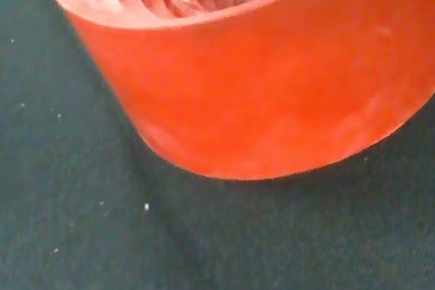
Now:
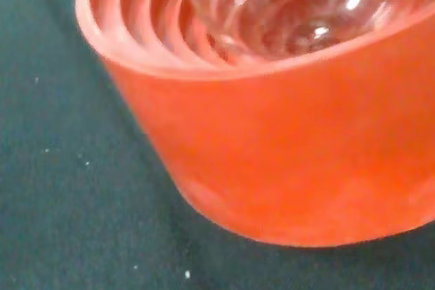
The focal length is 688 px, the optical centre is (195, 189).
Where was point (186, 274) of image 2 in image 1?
[146, 207]
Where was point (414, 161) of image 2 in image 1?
[332, 100]
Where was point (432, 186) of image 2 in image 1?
[350, 123]
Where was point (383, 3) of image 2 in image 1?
out of view
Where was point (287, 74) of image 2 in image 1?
[220, 23]
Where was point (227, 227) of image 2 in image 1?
[181, 165]
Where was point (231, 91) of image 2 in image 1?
[174, 38]
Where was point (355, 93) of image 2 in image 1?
[277, 39]
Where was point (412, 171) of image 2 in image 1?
[332, 109]
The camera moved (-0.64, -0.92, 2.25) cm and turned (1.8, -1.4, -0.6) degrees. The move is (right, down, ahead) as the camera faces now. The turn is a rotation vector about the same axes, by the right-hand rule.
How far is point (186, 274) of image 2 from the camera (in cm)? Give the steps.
In image 1: (146, 207)
Lens distortion: small
Corrected for the turn = (146, 207) rotated by (-1.8, 1.4, 0.6) degrees = (163, 228)
Parallax in y = 228 - 274 = -46 px
Pixels from centre = 228 - 189 = 39 px
Depth = (focal length × move down - pixels from centre × move ahead) / parallax = (688 × (-0.92) - 39 × 2.25) / (-46) = (-632.96 - 87.75) / (-46) = -720.71 / (-46) = 15.7 cm
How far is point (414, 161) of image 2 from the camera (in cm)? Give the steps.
In image 1: (332, 100)
Lens distortion: small
Corrected for the turn = (332, 100) rotated by (-1.8, 1.4, 0.6) degrees = (350, 123)
Parallax in x = 350 - 414 = -64 px
Pixels from centre = 350 - 195 = 155 px
Depth = (focal length × move right - pixels from centre × move ahead) / parallax = (688 × (-0.64) - 155 × 2.25) / (-64) = (-440.32 - 348.75) / (-64) = -789.07 / (-64) = 12.3 cm
